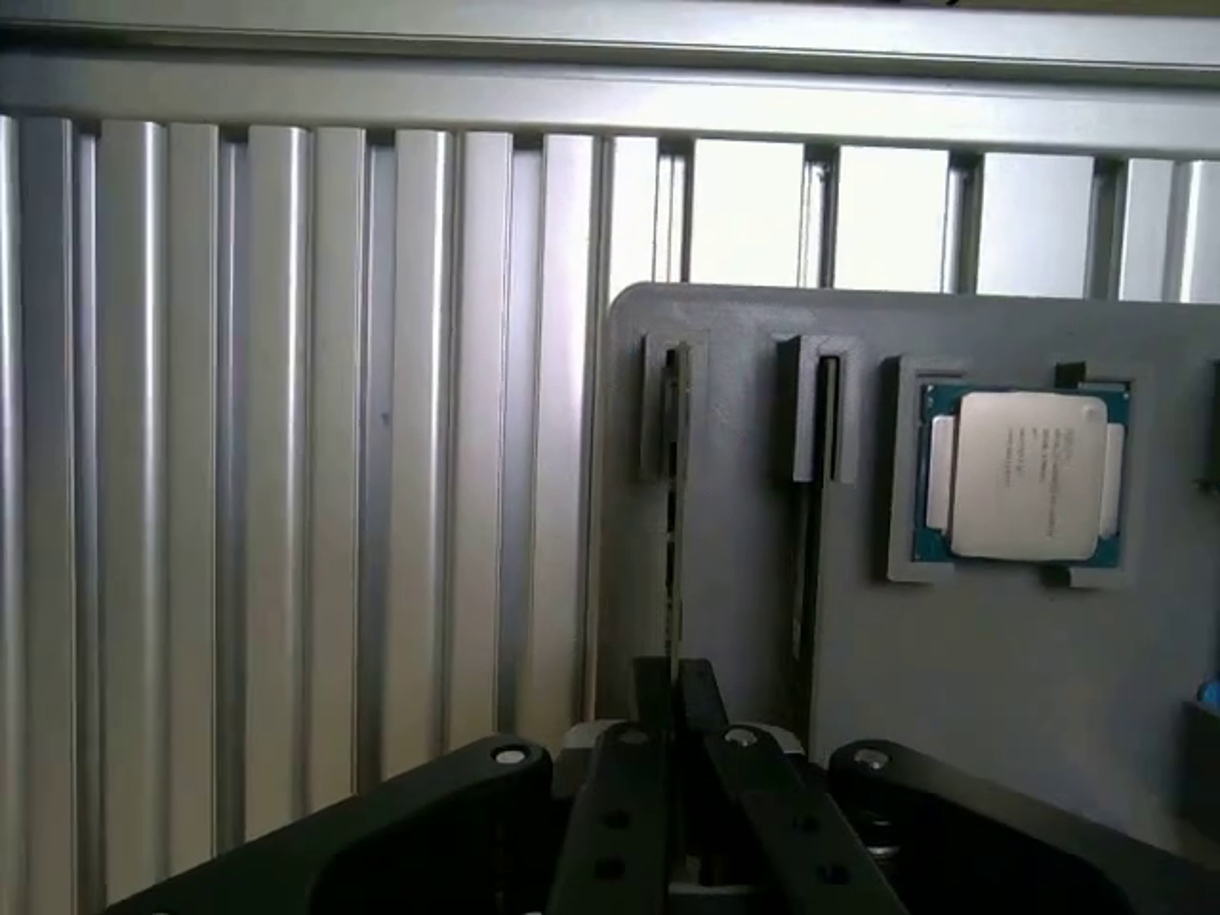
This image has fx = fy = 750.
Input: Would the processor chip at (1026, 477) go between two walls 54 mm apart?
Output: Yes.
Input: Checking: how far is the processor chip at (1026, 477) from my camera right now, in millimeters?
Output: It's roughly 186 mm from the lens.
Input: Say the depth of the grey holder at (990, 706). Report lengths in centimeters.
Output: Approximately 20.2 cm.
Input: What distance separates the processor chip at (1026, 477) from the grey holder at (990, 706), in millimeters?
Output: I get 65 mm.
